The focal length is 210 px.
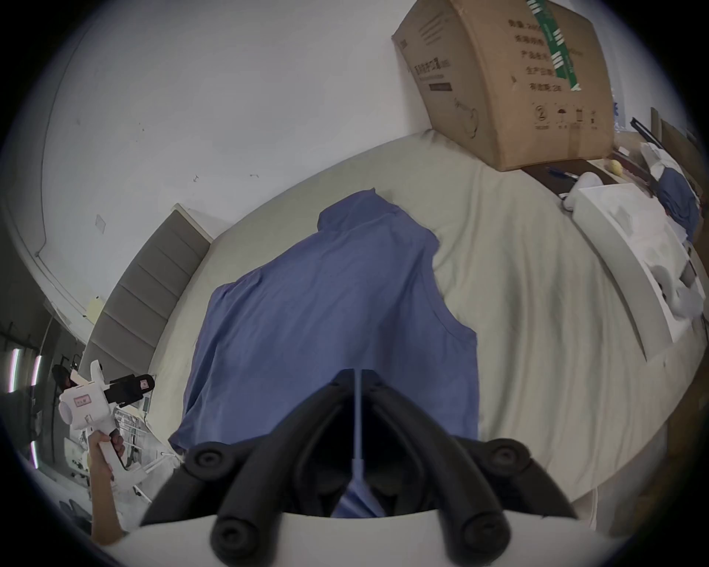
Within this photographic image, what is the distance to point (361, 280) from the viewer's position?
349 mm

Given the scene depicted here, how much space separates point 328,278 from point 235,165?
39.69 inches

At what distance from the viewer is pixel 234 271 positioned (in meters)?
0.66

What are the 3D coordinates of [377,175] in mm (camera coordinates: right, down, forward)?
(74, -342, 610)

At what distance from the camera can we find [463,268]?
281mm

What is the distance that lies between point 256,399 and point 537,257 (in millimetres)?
490

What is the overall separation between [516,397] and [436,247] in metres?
0.25

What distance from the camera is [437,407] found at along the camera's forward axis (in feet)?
0.61

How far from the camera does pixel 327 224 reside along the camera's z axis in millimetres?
500

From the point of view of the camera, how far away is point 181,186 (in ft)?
3.08

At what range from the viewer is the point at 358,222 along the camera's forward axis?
0.46 meters

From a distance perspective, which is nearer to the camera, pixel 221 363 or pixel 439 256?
pixel 439 256

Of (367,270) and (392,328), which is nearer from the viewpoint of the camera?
(392,328)

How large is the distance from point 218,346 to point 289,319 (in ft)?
0.72

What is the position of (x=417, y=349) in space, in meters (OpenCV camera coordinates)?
(0.077, 0.081, 0.242)

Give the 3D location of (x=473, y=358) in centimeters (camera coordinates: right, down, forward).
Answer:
(13.6, 8.5, 20.4)

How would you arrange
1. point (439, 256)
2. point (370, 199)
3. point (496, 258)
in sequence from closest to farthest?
point (496, 258) → point (439, 256) → point (370, 199)

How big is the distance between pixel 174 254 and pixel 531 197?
5.085ft

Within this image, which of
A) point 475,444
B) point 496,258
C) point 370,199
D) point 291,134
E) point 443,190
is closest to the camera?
point 475,444

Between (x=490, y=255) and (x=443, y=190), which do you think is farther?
(x=443, y=190)

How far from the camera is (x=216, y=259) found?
2.877 ft

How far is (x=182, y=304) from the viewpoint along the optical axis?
2.592 feet

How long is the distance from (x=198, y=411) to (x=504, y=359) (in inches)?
22.18
